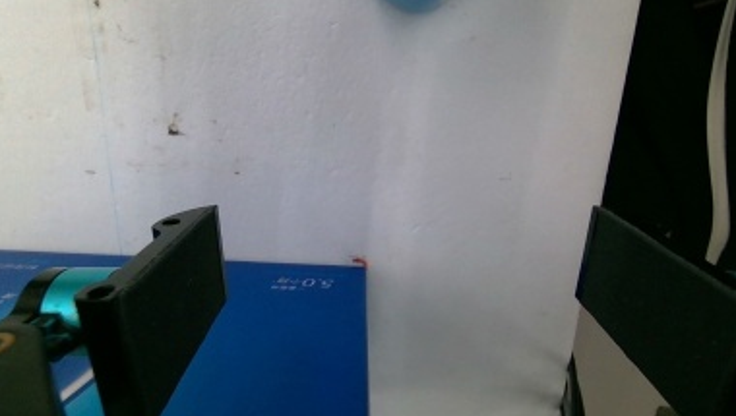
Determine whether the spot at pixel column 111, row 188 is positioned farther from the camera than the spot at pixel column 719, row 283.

yep

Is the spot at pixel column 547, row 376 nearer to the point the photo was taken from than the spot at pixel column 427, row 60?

nope

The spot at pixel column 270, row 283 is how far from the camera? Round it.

roughly 9 inches

